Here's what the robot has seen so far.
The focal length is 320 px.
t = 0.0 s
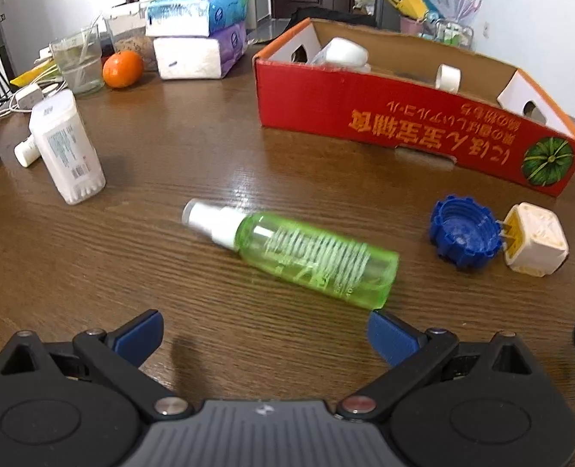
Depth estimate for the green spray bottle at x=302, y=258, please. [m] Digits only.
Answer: 0.168
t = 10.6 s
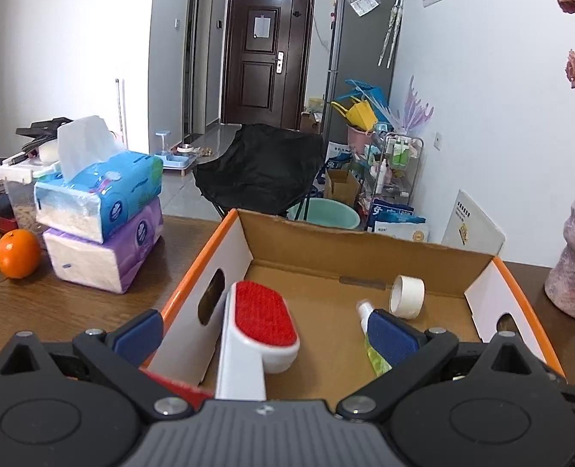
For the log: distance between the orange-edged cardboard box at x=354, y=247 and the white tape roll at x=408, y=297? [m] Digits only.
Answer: 0.086
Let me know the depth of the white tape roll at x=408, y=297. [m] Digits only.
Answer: 0.312
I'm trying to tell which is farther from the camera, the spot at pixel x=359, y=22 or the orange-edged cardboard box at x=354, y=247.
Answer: spot at pixel x=359, y=22
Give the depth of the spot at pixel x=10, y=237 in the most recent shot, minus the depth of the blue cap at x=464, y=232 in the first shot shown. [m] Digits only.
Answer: 0.082
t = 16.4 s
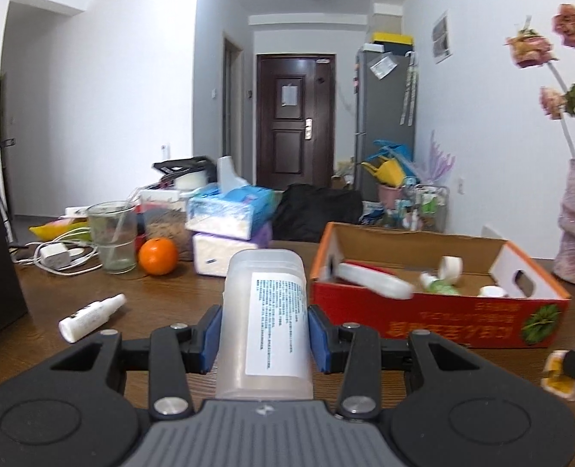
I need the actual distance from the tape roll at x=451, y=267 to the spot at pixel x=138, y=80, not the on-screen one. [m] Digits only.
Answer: 2.979
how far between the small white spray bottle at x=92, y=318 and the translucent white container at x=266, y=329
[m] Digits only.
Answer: 0.300
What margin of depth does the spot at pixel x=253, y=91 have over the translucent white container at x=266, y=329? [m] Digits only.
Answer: 4.343
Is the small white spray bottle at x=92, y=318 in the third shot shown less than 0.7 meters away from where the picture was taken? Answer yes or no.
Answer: yes
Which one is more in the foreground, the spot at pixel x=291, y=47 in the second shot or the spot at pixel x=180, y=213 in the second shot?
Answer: spot at pixel x=180, y=213 in the second shot
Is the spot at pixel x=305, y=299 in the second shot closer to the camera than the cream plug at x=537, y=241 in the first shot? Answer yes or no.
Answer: no
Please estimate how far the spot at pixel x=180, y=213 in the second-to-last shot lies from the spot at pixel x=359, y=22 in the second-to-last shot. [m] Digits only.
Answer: 2.168
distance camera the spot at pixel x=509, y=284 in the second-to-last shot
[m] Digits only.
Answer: 0.298
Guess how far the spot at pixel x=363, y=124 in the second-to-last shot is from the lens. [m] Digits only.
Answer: 2.328
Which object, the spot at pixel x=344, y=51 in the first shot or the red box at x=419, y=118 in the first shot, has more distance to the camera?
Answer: red box at x=419, y=118 in the first shot
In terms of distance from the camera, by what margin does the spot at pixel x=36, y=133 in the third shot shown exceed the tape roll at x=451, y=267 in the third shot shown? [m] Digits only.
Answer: 2.331
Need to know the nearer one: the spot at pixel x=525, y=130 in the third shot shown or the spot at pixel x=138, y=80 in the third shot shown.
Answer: spot at pixel x=525, y=130 in the third shot shown
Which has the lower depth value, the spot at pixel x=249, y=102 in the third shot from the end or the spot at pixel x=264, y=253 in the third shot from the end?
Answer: spot at pixel x=264, y=253 in the third shot from the end
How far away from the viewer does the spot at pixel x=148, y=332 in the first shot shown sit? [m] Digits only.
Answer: 0.115
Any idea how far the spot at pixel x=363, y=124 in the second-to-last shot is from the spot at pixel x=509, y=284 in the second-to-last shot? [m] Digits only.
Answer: 2.240
